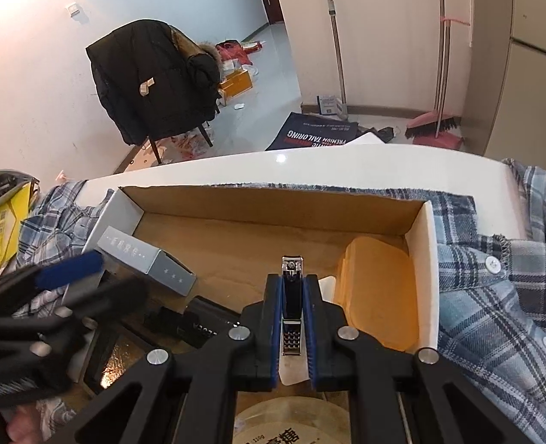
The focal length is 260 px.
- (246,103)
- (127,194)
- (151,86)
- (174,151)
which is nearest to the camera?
(127,194)

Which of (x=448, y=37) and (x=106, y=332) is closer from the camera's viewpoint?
(x=106, y=332)

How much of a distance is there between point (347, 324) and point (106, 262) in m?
0.200

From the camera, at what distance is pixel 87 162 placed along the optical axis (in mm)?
1462

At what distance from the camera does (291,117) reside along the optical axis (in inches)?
58.90

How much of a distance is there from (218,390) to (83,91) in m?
1.978

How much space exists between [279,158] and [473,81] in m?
1.255

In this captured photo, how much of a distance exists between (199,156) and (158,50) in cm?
72.5

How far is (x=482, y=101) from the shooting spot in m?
0.759

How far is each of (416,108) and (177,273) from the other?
1.477m

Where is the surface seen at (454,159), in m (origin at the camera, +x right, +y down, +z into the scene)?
(0.163, -0.055, 0.193)

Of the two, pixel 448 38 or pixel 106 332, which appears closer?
pixel 106 332

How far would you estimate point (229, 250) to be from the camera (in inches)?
7.31

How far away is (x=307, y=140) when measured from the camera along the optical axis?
1.337m

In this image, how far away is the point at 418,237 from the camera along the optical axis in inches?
5.01

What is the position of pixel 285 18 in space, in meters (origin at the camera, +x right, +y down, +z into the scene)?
(0.046, -1.017, 1.037)

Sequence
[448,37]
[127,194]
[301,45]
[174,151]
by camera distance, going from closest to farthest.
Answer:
[127,194] → [448,37] → [301,45] → [174,151]

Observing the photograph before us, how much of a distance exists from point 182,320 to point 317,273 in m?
0.086

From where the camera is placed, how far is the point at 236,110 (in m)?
1.777

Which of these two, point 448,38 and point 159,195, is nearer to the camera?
point 159,195

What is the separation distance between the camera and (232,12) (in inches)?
96.98

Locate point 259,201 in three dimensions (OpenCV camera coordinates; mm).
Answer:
(-9, -13, 167)

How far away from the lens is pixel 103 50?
857 mm
